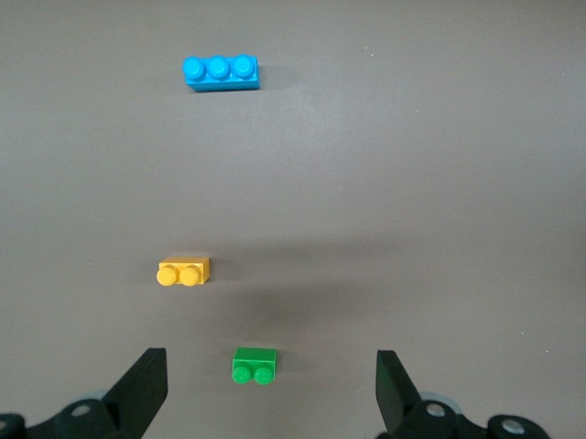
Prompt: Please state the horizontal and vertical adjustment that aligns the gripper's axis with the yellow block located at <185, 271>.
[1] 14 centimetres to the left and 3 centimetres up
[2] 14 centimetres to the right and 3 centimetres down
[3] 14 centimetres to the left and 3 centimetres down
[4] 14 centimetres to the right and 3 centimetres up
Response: 3

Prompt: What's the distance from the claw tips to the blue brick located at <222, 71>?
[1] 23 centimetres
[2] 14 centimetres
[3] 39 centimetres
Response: 3

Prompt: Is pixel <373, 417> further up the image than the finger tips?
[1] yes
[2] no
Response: 2

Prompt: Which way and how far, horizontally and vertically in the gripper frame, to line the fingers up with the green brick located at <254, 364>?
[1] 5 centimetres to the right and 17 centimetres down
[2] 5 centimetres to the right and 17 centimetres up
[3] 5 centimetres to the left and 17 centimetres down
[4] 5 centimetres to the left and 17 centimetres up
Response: 3

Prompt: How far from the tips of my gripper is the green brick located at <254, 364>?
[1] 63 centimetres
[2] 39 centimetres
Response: 2

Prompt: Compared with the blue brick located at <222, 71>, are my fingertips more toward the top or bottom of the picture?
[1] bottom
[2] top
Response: 1

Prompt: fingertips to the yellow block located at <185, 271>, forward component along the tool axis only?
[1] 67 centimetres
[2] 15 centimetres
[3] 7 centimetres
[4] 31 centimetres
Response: 4

